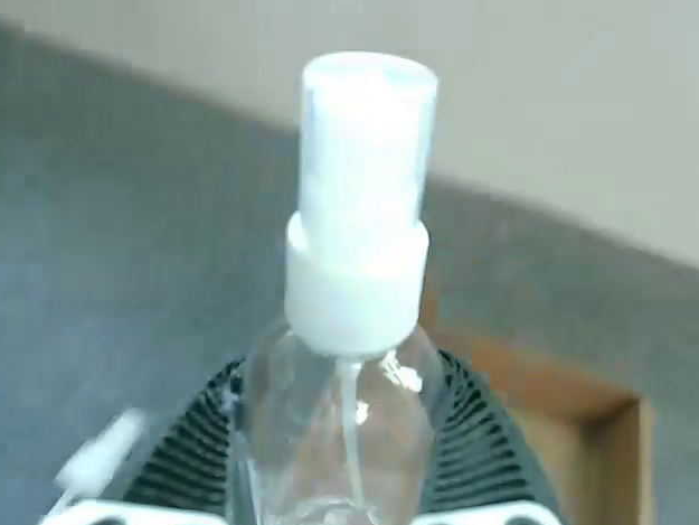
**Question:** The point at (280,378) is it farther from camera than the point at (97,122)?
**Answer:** No.

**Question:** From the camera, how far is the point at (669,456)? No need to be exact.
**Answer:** Around 275 millimetres.

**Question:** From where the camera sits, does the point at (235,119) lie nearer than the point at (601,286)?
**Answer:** No.

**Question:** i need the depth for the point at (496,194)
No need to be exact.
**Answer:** Around 403 millimetres.

